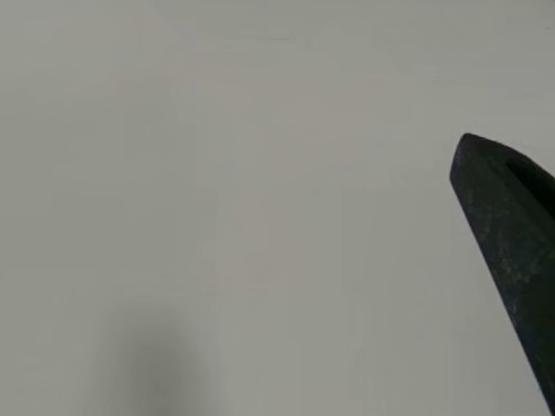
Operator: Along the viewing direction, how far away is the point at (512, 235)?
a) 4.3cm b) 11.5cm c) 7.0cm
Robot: b) 11.5cm
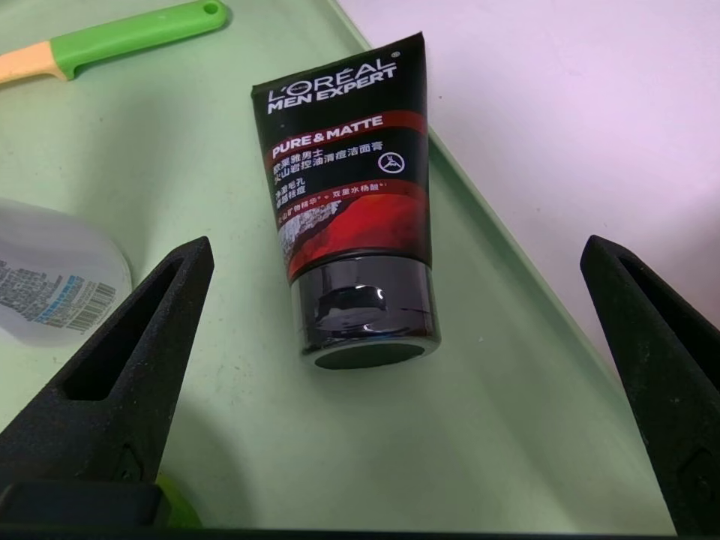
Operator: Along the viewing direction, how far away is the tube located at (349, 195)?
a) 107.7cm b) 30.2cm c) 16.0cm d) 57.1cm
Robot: c) 16.0cm
